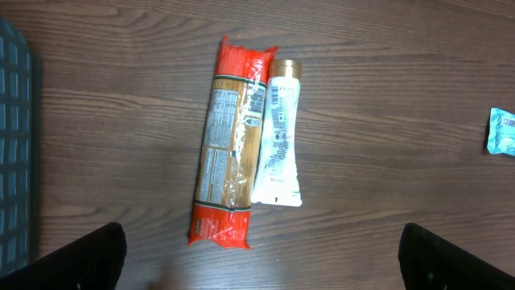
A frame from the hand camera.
With respect to the gripper tips, the lateral displacement of the pasta packet at (x=220, y=221) is 5 centimeters to the left.
To be level with the pasta packet at (x=220, y=221), the gripper must still advance 21 centimeters.
